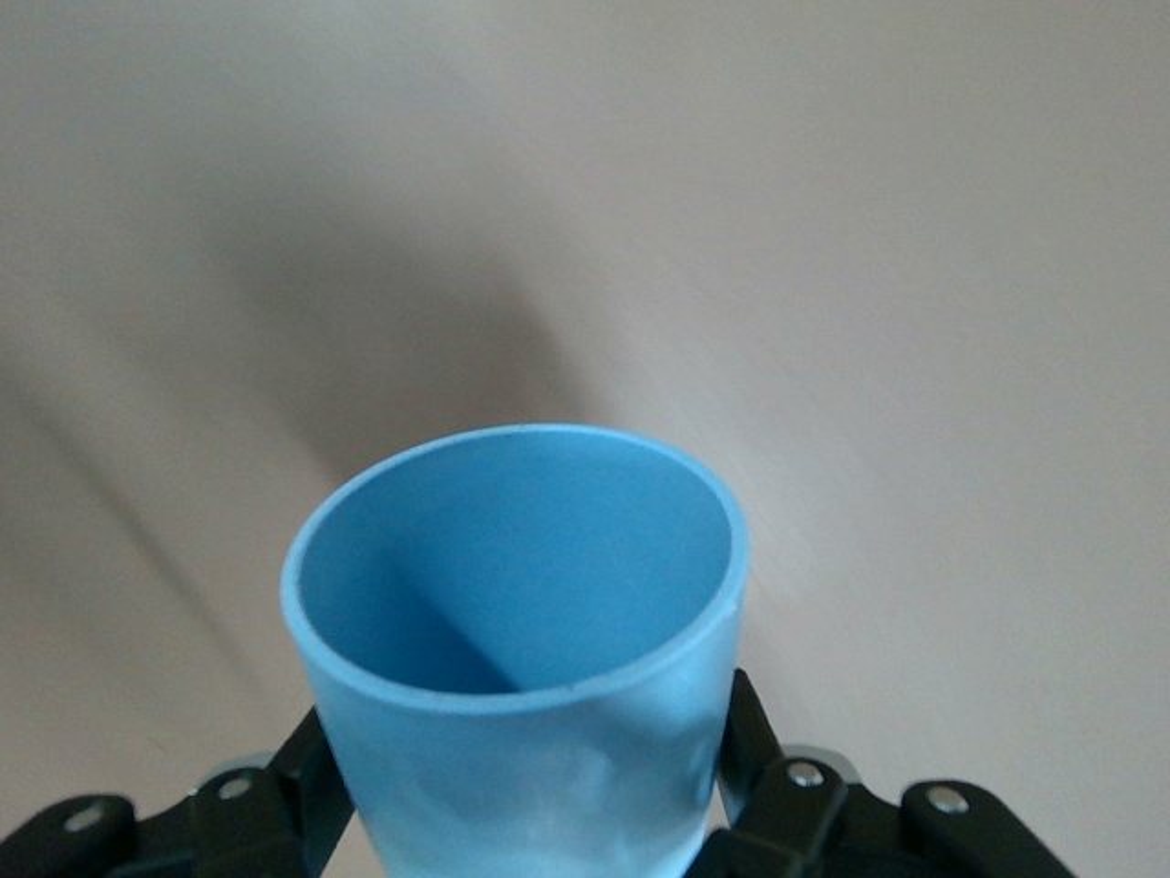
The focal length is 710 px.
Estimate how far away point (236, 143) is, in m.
0.251
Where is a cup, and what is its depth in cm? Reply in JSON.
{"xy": [514, 599], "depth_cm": 16.7}
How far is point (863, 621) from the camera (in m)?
0.282
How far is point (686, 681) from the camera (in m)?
0.104
